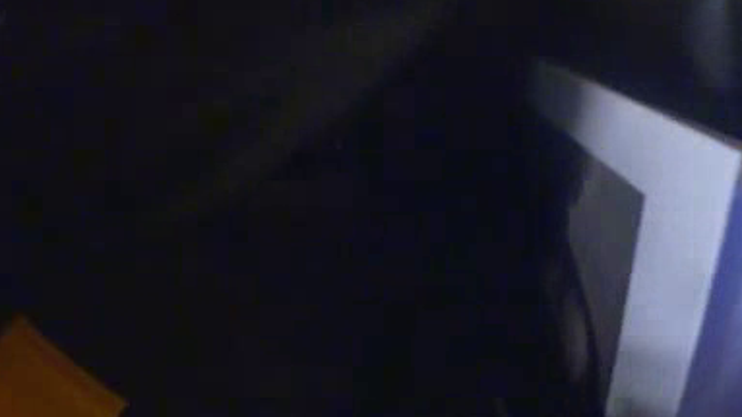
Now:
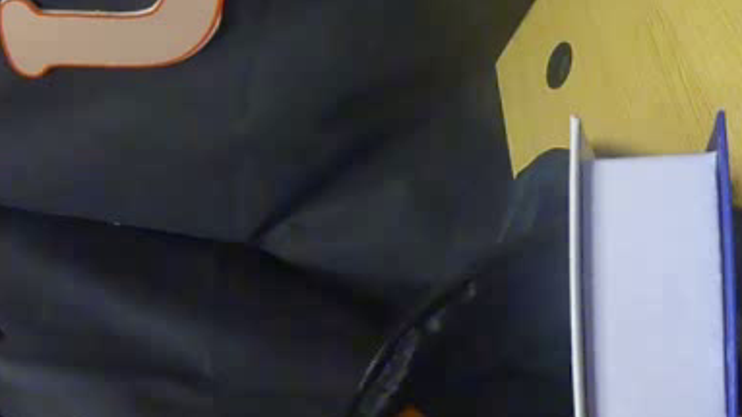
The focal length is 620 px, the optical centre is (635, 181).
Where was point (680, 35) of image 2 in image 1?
out of view
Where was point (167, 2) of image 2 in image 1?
out of view
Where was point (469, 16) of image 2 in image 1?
out of view
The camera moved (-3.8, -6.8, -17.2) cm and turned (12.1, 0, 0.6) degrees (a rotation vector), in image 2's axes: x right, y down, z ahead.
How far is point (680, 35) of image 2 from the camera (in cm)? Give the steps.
Match in image 1: out of view, so can't triangulate
Depth ≈ 49.6 cm
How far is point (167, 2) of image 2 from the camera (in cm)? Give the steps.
Match in image 1: out of view, so can't triangulate
Depth ≈ 48.1 cm
